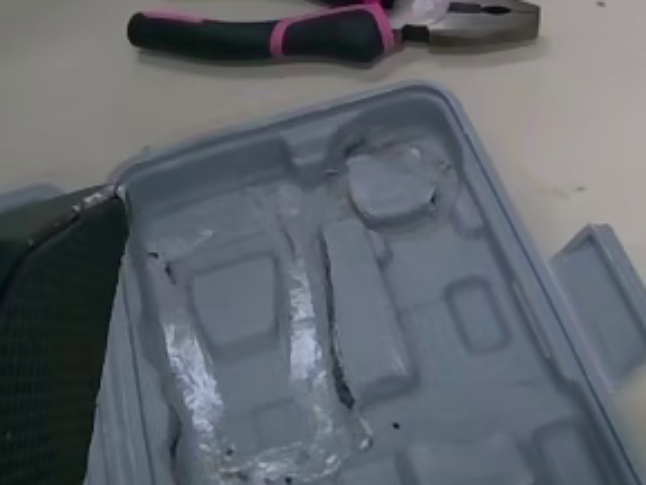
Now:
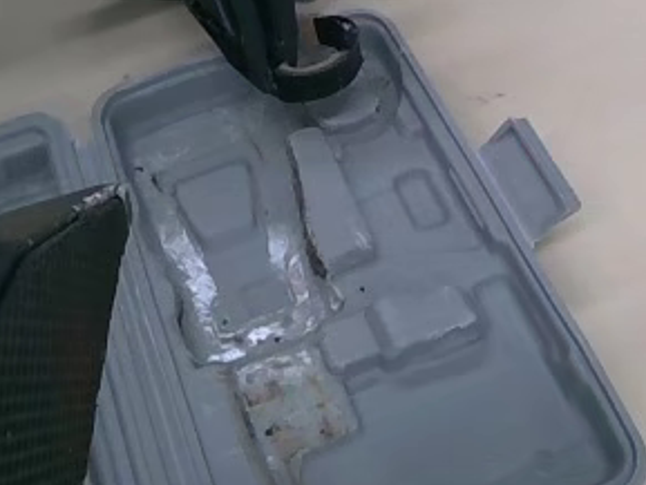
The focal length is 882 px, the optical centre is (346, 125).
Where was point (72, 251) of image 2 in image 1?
on the gripper
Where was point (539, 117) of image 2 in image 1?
[624, 224]
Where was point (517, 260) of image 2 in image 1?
[589, 403]
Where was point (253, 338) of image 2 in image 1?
[260, 476]
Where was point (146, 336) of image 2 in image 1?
[132, 464]
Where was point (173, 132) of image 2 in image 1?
[194, 214]
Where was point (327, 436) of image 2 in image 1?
out of view
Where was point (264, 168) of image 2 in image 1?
[294, 264]
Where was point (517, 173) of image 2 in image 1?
[596, 291]
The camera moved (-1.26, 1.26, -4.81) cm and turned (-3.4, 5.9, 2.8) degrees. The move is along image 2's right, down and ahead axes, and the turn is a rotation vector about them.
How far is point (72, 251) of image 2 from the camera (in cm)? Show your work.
In image 1: it moves with the camera, so can't triangulate
Depth by eye ≈ 8.5 cm
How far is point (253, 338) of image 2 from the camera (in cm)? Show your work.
In image 1: (260, 476)
Lens distortion: small
Without the rotation = (260, 476) rotated by (3.4, -5.9, -2.8) degrees = (186, 427)
Shift in y = 427 − 338 = 89 px
Pixels from centre = 427 − 125 = 302 px
Depth = (focal length × move down − pixels from centre × move ahead) ÷ shift = (882 × 1.26 − 302 × (-4.81)) ÷ 89 = (1111.32 − (-1452.62)) ÷ 89 = 2563.94 ÷ 89 = 28.8 cm
